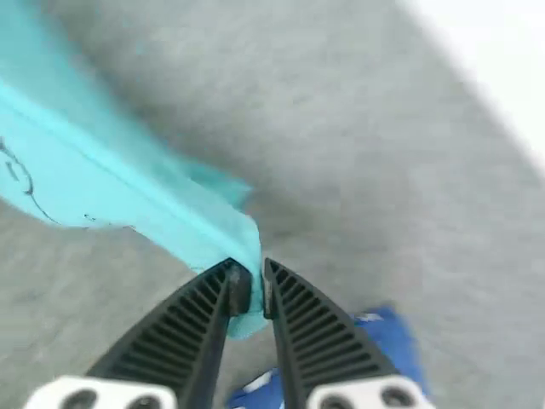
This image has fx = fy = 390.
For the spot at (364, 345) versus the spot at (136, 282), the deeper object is the spot at (136, 282).
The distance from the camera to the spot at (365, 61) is 15.5 in.
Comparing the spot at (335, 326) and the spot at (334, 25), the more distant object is the spot at (334, 25).
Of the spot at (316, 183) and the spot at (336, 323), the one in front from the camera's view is the spot at (336, 323).
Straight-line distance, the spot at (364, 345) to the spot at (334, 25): 14.1 in.
